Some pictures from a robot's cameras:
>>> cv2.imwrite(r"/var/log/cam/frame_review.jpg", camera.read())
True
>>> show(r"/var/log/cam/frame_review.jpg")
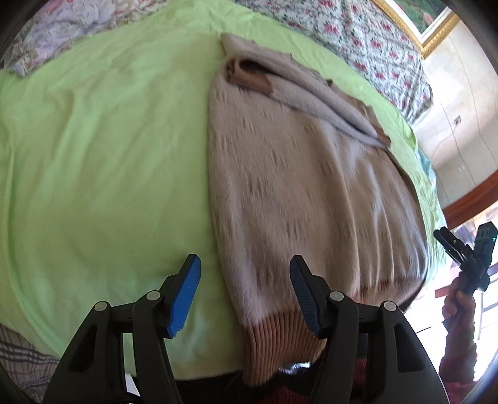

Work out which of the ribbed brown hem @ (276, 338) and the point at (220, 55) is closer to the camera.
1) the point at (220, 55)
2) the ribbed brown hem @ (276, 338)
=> 2
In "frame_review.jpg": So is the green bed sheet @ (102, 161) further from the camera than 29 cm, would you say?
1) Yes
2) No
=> 2
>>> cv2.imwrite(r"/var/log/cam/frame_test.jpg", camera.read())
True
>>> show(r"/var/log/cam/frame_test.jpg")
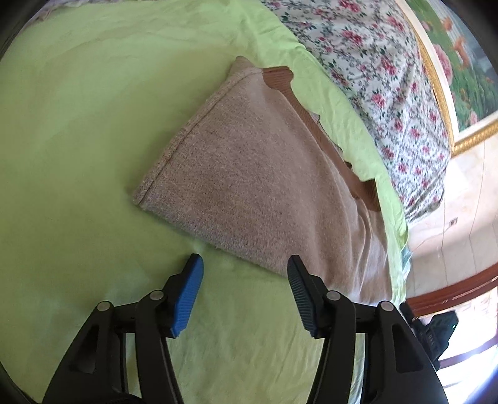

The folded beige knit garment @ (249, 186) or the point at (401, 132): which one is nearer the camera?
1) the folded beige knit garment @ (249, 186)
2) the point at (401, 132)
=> 1
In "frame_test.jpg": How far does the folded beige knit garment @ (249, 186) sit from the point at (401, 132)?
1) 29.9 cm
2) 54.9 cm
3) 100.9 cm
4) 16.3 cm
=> 2
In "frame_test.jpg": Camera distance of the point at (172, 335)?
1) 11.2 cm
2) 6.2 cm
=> 2
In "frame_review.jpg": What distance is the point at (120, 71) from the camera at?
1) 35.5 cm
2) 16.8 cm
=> 2
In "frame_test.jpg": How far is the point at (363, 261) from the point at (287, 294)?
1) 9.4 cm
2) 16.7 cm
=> 2
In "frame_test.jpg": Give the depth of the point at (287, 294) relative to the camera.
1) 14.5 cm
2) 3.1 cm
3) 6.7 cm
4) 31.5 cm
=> 1
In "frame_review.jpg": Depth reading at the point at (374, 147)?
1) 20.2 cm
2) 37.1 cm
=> 2
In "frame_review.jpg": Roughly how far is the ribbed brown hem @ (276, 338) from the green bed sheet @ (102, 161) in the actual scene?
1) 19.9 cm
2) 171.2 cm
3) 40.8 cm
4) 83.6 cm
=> 1
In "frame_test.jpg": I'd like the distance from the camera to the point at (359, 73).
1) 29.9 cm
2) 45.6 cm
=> 1
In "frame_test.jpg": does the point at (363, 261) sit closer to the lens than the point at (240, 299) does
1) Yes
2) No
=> 2
